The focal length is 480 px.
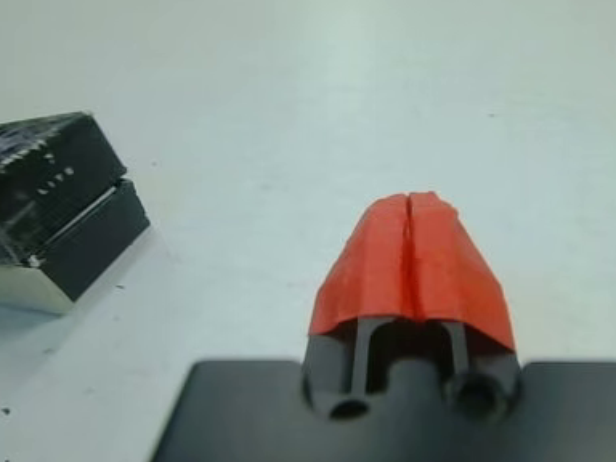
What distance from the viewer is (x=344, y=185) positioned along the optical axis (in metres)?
0.211

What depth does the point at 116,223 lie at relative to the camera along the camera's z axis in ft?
0.618

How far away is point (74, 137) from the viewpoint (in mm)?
172

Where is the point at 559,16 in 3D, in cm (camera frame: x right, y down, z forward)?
(20.6, -17.9, 37.1)

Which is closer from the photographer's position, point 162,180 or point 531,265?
point 531,265

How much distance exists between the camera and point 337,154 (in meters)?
0.232

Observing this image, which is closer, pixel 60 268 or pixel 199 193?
pixel 60 268

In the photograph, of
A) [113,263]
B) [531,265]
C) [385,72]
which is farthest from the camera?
[385,72]

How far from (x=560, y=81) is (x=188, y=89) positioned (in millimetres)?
229

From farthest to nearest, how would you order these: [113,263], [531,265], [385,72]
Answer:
[385,72] → [113,263] → [531,265]

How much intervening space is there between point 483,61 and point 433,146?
0.124 metres

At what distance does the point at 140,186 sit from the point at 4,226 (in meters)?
0.078

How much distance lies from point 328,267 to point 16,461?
0.098m

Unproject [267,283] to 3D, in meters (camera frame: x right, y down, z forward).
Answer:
(-0.013, 0.018, 0.168)

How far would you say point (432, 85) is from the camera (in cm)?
28.9

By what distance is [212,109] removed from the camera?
0.287m

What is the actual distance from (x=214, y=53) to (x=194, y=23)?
0.082 meters

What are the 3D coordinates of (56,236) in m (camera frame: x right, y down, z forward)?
(-0.076, 0.002, 0.167)

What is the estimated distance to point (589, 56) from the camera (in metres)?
0.300

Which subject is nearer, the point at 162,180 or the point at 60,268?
the point at 60,268

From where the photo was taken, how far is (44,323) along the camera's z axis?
0.169 meters

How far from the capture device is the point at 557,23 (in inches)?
14.19

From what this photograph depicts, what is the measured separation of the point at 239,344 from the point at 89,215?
2.76 inches
